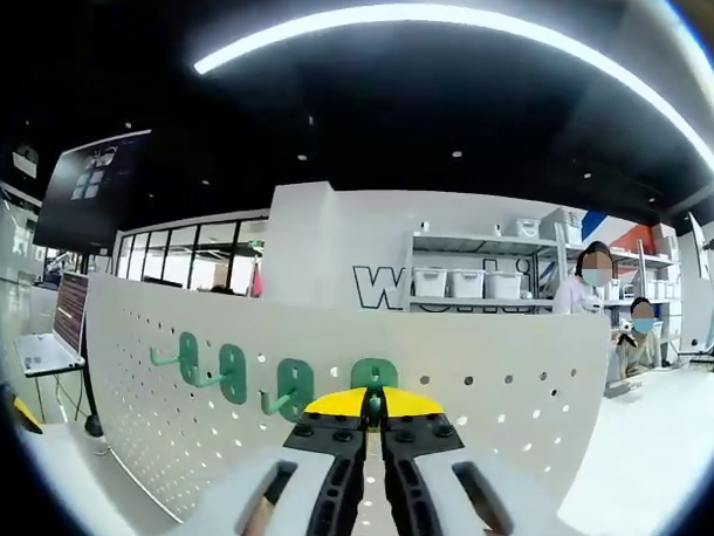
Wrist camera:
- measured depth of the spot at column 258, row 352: 0.149 metres
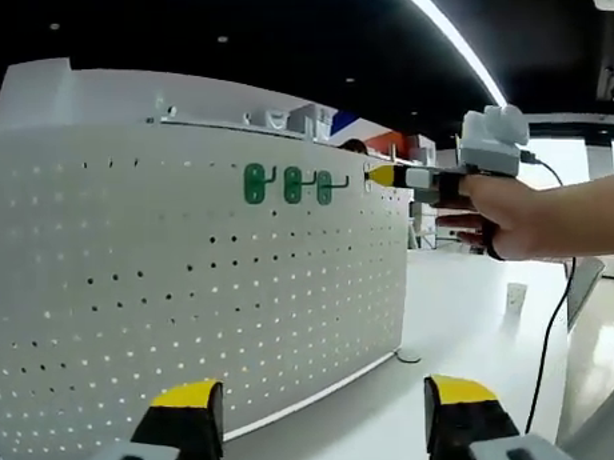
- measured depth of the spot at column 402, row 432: 0.287 metres
